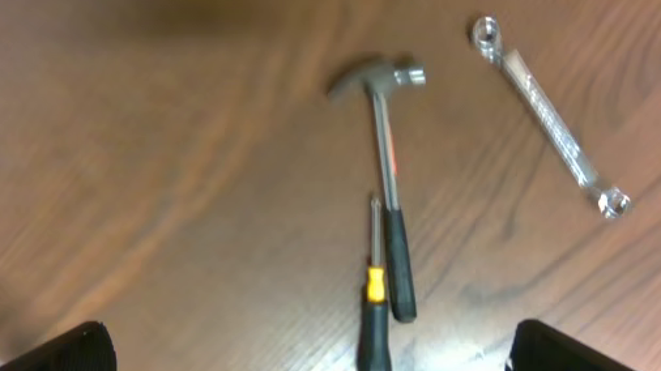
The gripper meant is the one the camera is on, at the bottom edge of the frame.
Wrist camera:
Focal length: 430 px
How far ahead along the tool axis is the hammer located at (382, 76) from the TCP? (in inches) Estimated 9.1 in.
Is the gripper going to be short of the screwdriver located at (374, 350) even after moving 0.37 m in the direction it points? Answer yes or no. no
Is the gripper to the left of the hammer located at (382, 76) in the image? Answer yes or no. yes
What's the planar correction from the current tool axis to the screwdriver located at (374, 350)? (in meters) The gripper should go 0.048 m to the right and 0.147 m down.
